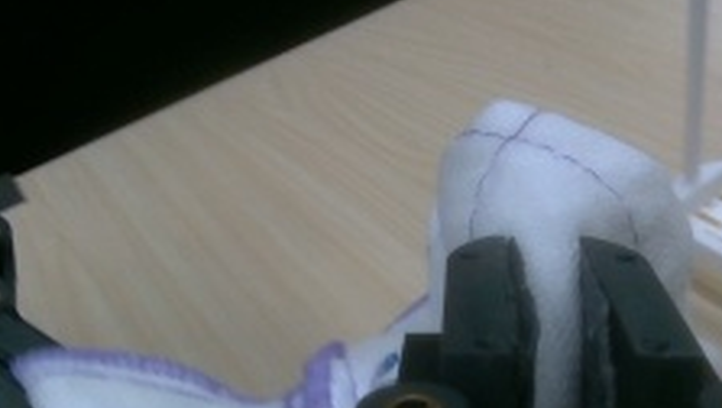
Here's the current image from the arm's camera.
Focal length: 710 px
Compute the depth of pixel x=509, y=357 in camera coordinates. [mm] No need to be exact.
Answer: 73 mm from the camera.
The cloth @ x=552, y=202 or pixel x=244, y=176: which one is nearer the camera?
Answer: Should be the cloth @ x=552, y=202.
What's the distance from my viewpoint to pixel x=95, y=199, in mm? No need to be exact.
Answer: About 475 mm from the camera.
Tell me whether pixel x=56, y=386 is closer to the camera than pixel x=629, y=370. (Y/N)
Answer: N
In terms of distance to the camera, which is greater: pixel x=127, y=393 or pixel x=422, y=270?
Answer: Looks like pixel x=422, y=270.
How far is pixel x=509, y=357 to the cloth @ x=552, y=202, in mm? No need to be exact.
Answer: 49 mm
